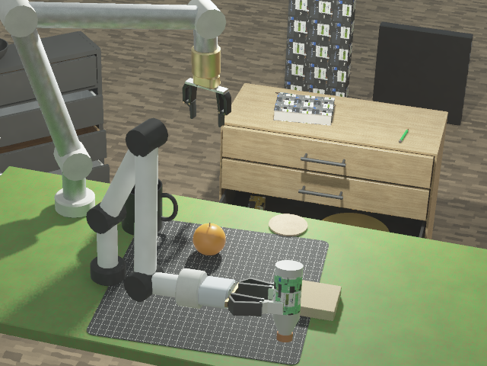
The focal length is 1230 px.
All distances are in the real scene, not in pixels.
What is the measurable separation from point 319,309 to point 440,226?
6.227ft

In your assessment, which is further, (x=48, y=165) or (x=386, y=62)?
(x=386, y=62)

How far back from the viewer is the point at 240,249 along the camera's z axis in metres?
2.608

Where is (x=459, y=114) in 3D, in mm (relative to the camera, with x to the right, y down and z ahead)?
(854, -269, 4836)

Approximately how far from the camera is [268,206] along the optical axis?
385.3cm

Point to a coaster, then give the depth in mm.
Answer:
[288,225], 2690 mm

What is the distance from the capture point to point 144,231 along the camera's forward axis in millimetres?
2285

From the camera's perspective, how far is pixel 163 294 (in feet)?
7.549

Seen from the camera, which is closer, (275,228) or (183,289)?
(183,289)

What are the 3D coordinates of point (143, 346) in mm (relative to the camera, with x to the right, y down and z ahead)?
(-189, 308, 2316)

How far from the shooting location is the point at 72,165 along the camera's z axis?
2634mm

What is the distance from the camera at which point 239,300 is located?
2.245 m

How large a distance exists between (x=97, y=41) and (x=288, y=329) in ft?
11.154

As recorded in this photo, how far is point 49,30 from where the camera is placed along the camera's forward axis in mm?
5543

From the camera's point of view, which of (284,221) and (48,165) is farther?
(48,165)

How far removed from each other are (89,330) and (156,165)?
349 mm

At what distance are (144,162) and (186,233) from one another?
420 mm

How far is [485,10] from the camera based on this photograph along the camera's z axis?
19.392ft
